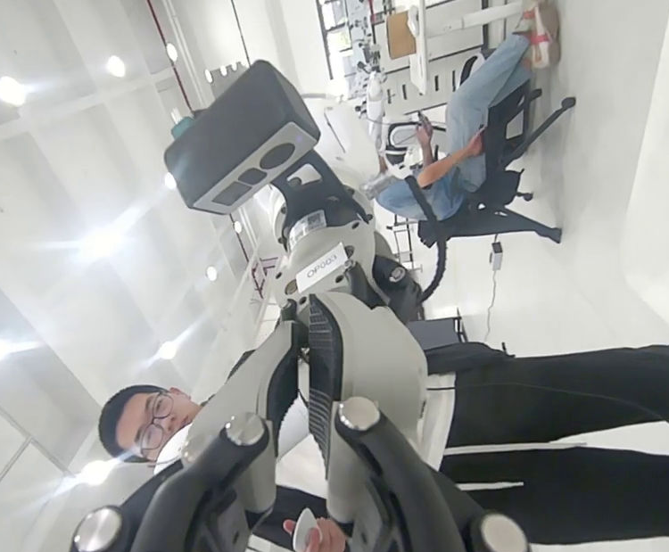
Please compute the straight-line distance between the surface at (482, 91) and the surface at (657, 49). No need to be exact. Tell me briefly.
The distance is about 3 feet.
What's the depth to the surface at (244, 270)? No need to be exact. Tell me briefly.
Estimated at 23 feet.
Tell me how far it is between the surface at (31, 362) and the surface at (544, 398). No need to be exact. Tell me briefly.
Looks like 17 feet.
